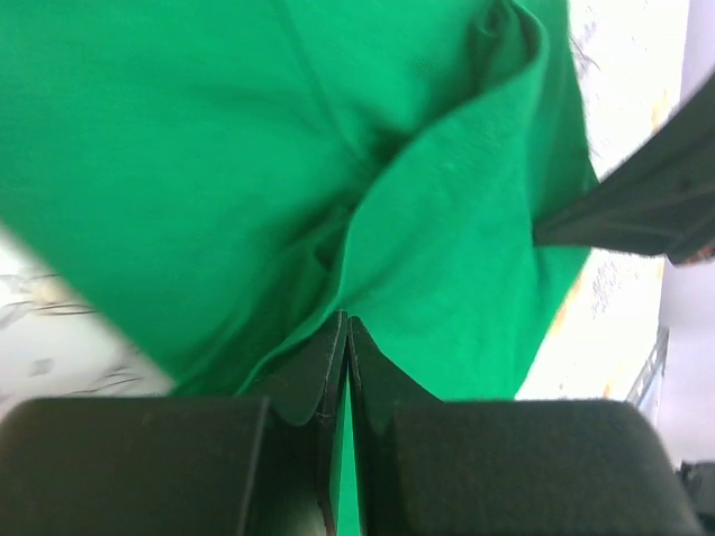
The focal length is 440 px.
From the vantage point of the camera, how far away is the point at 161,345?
0.121 meters

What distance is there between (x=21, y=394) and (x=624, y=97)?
1.521ft

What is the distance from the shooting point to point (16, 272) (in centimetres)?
9.7

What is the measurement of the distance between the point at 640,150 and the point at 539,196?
5.5 centimetres

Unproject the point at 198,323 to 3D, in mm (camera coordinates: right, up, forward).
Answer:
(-46, -16, 127)

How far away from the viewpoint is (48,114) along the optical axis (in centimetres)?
9.5

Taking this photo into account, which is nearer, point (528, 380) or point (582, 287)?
point (528, 380)

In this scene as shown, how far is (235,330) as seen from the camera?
0.441ft

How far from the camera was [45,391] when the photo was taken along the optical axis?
0.343 feet

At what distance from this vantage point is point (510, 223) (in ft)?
0.791

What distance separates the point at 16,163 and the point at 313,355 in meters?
0.077

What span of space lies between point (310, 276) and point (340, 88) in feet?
0.207

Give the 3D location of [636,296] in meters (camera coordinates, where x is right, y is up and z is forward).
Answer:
(0.336, -0.034, 0.532)

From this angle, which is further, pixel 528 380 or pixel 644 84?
pixel 644 84

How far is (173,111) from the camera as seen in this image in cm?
11.3

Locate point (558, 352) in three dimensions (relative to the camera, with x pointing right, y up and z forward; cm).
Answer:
(16.4, -6.9, 36.1)

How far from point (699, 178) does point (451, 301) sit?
13.7cm

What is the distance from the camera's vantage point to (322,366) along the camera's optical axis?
0.320 ft

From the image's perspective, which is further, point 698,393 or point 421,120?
point 698,393

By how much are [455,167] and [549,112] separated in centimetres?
10.7

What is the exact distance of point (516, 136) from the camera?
0.194 metres

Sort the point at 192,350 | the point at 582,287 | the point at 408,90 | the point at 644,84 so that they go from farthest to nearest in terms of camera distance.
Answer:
1. the point at 644,84
2. the point at 582,287
3. the point at 408,90
4. the point at 192,350

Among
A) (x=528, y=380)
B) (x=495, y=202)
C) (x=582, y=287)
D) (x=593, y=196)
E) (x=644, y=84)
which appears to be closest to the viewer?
(x=495, y=202)
